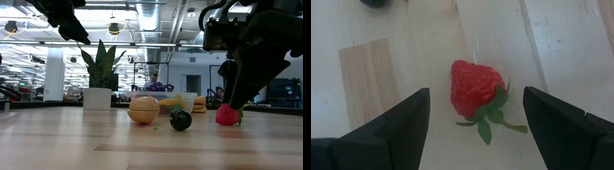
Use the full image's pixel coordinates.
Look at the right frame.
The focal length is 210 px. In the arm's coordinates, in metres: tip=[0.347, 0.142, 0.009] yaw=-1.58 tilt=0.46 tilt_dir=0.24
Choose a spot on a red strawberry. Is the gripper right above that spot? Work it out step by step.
Red strawberry: pixel (473, 91)
Going straight down, the gripper lands at: (477, 95)
Error right in the picture ≈ -0.002 m
Error up in the picture ≈ 0.003 m
Picture right, in the arm's axes = (cos(yaw), sin(yaw)) = (cos(-1.58), sin(-1.58)) = (-0.009, -1.000)
Picture up, in the arm's axes = (-sin(yaw), cos(yaw)) = (1.000, -0.009)
Move = error right * picture right + error up * picture up = -0.002 * (-0.009, -1.000) + 0.003 * (1.000, -0.009) = (0.003, 0.002) m
Target = tip + move = (0.347, 0.142) + (0.003, 0.002) = (0.350, 0.144) m
Length of the move = sqrt(0.003^2 + 0.002^2) = 0.004 m
Lined up (within 0.02 m)? 0.004 < 0.02, so yes
